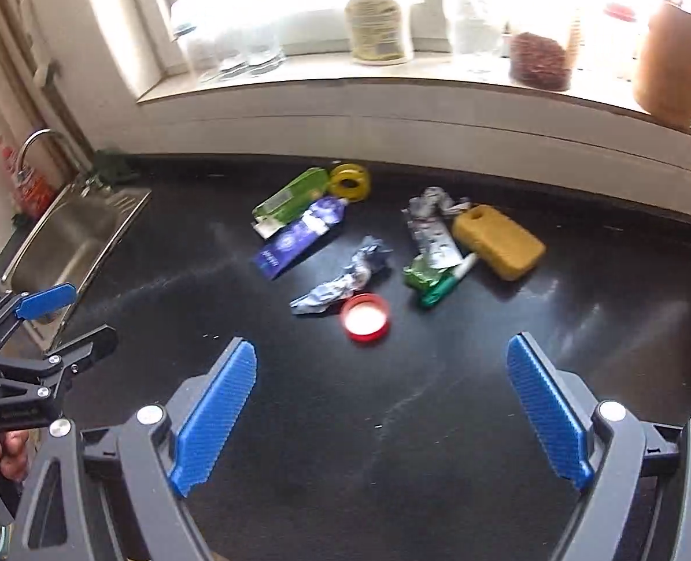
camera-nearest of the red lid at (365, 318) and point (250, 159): the red lid at (365, 318)
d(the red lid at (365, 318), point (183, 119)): 0.47 m
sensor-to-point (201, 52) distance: 0.45 m
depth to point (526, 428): 0.29 m
